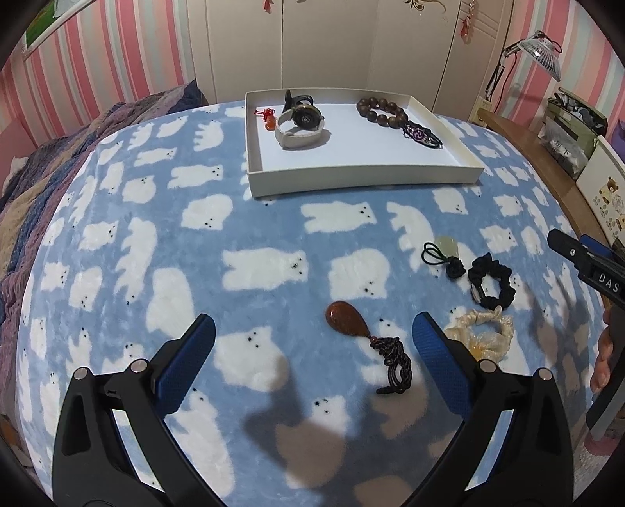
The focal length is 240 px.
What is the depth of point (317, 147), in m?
0.307
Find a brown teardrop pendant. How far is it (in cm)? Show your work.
Pixel: (343, 317)
Endpoints: (327, 306), (370, 336)
Span in pixels = √((370 − 327)² + (336 − 306)²) = 52 px
Actual span ≈ 4.2 cm
Distance = focal length × actual span ÷ span in pixels = 240 × 4.2 ÷ 52 = 19.4 cm
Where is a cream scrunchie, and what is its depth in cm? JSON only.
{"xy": [491, 345], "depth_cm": 15.1}
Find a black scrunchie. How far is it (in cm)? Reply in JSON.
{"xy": [484, 265], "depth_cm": 21.3}
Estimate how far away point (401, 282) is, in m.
0.211
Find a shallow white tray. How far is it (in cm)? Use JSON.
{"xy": [356, 152], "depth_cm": 31.0}
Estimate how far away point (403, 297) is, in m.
0.202
